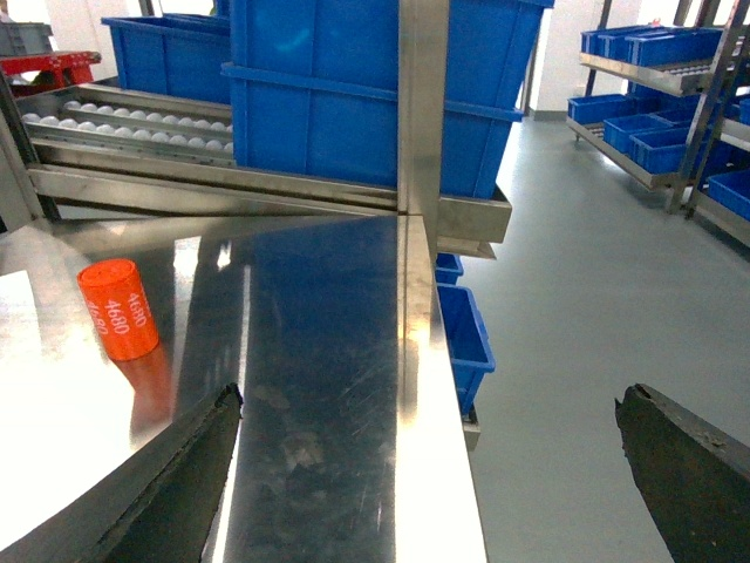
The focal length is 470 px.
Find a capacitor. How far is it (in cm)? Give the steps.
Position in the image: (118, 310)
Opposite edges: (102, 260), (135, 360)
Size in pixels = sqrt((135 - 102)^2 + (360 - 260)^2) = 105 px
True size: about 9.5 cm
Distance from the camera = focal length * true size / size in pixels = 470 * 9.5 / 105 = 42.5 cm
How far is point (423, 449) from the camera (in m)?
0.342
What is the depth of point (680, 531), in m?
0.082
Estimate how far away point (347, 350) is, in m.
0.446
